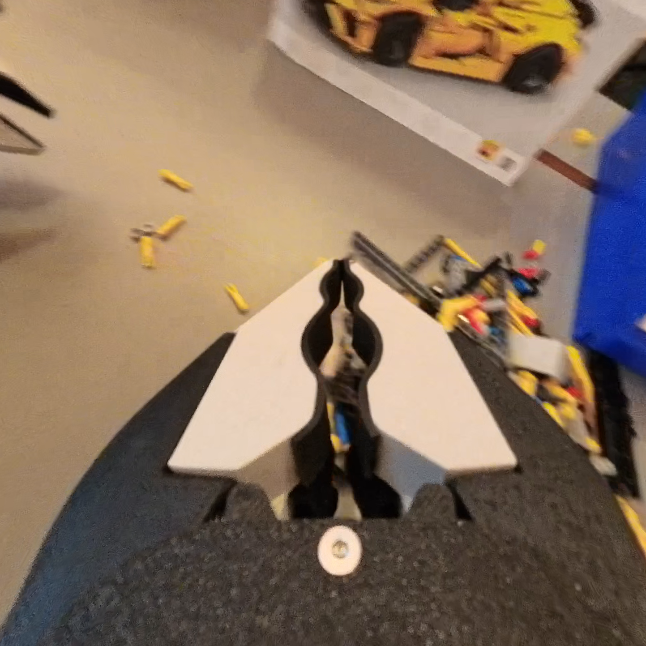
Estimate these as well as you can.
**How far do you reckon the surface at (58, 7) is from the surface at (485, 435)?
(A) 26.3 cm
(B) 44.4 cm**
(B)

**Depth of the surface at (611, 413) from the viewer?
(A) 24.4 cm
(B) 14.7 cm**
(A)

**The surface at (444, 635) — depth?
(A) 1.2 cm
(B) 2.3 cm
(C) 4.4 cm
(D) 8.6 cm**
(C)

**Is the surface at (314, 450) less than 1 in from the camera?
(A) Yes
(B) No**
(B)

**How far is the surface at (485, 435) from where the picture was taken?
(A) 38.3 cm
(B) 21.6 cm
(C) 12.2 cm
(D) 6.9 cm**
(D)

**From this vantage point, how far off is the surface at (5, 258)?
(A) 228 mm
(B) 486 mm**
(A)

